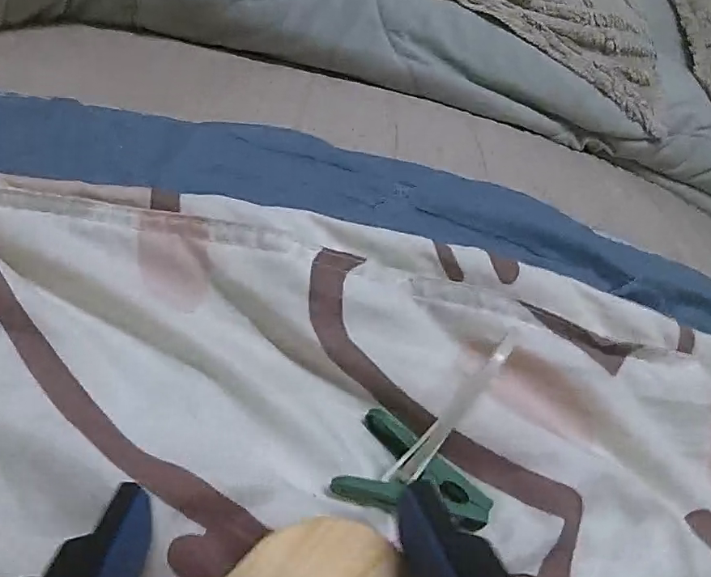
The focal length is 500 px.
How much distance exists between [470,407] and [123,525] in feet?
0.38

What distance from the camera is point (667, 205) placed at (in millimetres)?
456

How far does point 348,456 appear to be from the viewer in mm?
145

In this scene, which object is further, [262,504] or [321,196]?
[321,196]

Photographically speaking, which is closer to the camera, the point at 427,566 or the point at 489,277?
the point at 427,566

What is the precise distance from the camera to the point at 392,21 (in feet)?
1.29

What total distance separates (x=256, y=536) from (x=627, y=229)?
370 mm

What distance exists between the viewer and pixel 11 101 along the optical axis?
22.9 centimetres

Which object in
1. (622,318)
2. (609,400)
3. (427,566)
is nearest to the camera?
(427,566)

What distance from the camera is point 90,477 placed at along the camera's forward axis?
0.11 m

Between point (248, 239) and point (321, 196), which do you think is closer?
point (248, 239)

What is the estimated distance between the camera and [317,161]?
0.23 metres

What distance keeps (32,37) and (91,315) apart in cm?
36.9

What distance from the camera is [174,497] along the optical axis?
0.12 m

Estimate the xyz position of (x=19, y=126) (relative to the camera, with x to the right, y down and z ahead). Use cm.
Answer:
(-16.9, -9.4, 20.9)

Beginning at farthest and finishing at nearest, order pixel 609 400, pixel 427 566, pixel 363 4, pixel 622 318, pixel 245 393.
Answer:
pixel 363 4 → pixel 622 318 → pixel 609 400 → pixel 245 393 → pixel 427 566

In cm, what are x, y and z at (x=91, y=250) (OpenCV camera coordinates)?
(-8.8, -1.5, 15.2)

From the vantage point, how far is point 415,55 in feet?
1.32

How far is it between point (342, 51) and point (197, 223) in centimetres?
29.3

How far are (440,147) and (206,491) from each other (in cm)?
29.5

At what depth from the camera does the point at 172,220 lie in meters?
0.17

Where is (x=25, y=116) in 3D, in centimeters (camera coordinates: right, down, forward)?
(-17.3, -10.3, 21.8)

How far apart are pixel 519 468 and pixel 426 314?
6.2cm
